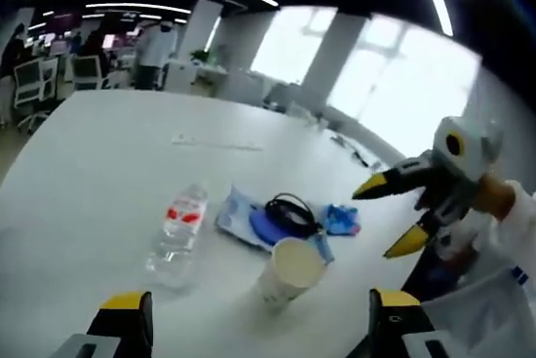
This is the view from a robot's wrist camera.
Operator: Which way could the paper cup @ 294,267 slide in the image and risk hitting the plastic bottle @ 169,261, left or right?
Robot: Left.
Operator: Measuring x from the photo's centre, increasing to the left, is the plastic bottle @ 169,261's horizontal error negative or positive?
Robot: Positive.
